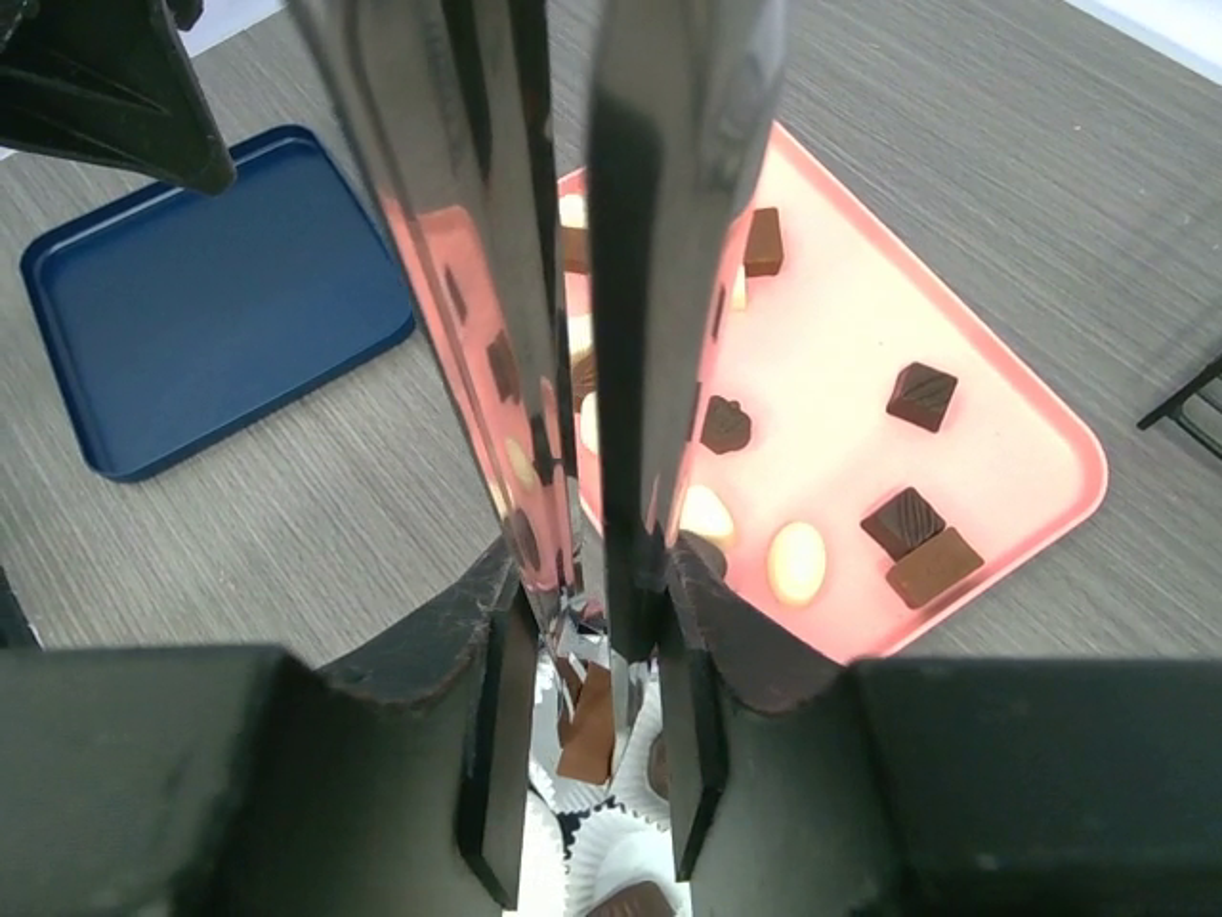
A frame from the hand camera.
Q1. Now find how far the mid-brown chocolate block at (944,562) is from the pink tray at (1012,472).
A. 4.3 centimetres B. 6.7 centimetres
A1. B. 6.7 centimetres

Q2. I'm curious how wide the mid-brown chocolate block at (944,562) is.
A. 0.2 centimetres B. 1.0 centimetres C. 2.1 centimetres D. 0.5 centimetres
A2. C. 2.1 centimetres

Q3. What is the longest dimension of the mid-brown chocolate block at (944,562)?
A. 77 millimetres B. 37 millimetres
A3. B. 37 millimetres

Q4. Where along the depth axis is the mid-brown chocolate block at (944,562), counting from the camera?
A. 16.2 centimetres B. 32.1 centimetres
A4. B. 32.1 centimetres

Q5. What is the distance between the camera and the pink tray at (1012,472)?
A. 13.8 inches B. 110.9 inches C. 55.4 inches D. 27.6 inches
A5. A. 13.8 inches

